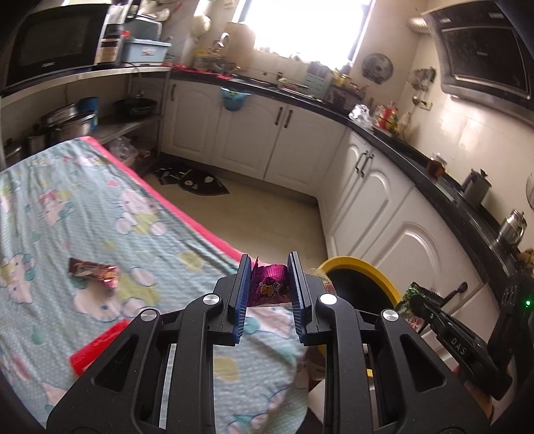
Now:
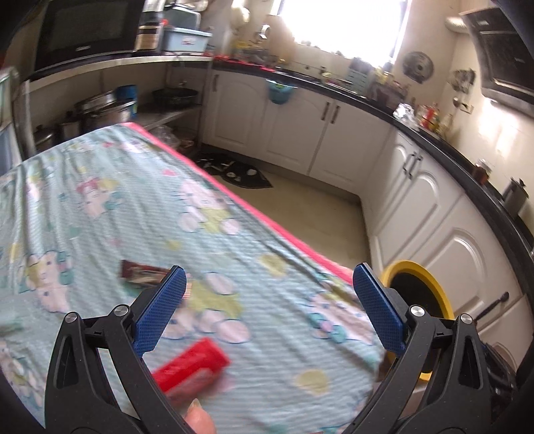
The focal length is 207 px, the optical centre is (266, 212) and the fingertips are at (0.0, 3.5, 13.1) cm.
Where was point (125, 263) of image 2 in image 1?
[72, 260]
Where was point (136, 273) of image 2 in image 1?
[79, 268]
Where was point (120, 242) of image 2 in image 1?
[70, 244]
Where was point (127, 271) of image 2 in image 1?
[73, 267]
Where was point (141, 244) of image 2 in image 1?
[85, 245]
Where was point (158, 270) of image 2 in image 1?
[95, 265]
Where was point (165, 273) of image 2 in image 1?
[100, 267]
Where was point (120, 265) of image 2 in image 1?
[69, 263]
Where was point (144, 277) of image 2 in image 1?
[85, 271]
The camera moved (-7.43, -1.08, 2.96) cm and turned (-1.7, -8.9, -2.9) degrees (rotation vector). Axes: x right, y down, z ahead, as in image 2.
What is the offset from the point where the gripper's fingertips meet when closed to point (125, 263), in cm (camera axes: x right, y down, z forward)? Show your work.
Same point in image 1: (72, 260)
Lens distortion: too large to triangulate
Depth ≈ 18.5 cm
Right of the camera ≈ -15.7 cm
Down from the camera ≈ 5.6 cm
From the fingertips = (right, down, depth) − fingertips = (-15.7, 5.6, 18.5) − (0.0, 3.5, 13.1) = (-15.7, 2.1, 5.4) cm
Between the fingers? no
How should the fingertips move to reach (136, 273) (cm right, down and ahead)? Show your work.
Same point in image 1: (79, 268)
Lens distortion: too large to triangulate
Depth ≈ 18.3 cm
Right of the camera ≈ -14.0 cm
Down from the camera ≈ 6.5 cm
From the fingertips = (right, down, depth) − fingertips = (-14.0, 6.5, 18.3) − (0.0, 3.5, 13.1) = (-14.0, 3.0, 5.2) cm
Between the fingers? no
